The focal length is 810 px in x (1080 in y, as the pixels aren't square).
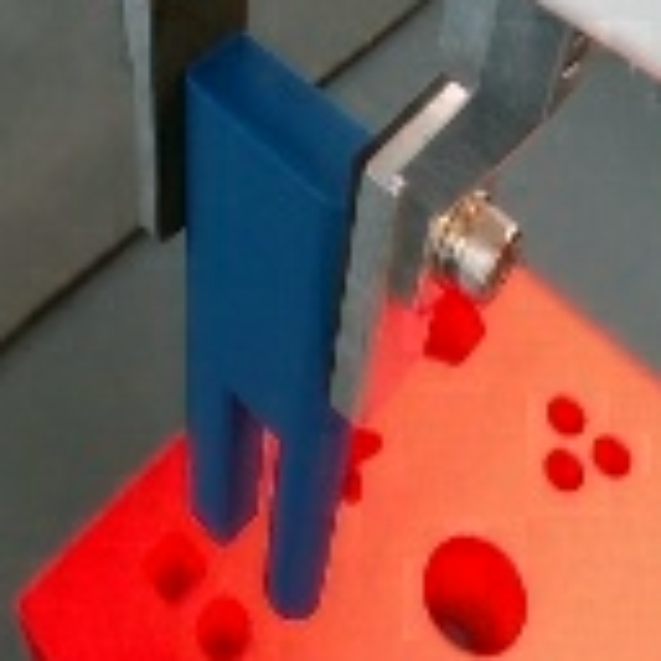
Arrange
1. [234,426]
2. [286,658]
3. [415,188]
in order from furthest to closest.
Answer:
1. [286,658]
2. [234,426]
3. [415,188]

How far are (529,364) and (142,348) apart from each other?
177mm

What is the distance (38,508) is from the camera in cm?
33.6

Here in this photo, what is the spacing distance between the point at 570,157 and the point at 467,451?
0.731 ft

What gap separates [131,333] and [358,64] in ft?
0.69

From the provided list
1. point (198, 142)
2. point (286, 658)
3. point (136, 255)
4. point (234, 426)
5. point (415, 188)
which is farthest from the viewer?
point (136, 255)

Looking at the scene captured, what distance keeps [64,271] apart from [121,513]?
0.14m

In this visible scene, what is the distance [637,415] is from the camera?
1.095ft

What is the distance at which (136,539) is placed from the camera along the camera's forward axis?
280mm

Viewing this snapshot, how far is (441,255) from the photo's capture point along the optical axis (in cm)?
12.0

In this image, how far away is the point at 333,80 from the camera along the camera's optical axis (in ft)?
1.67

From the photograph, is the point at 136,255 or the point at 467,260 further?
the point at 136,255

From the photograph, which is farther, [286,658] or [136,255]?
[136,255]

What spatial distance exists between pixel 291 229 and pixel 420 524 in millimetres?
180

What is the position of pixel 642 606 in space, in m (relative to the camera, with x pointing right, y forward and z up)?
(0.108, 0.291, -0.073)

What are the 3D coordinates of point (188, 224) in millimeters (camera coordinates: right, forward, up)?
(-27, 153, 15)

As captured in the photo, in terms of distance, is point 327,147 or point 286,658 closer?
point 327,147

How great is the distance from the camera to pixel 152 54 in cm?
13.2

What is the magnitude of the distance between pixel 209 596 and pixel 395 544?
68mm

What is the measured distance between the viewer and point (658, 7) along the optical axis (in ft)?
0.23

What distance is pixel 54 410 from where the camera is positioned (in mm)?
363

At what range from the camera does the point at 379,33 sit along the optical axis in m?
0.53

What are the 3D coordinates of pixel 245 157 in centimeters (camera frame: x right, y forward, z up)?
(-1.4, 13.4, 2.1)
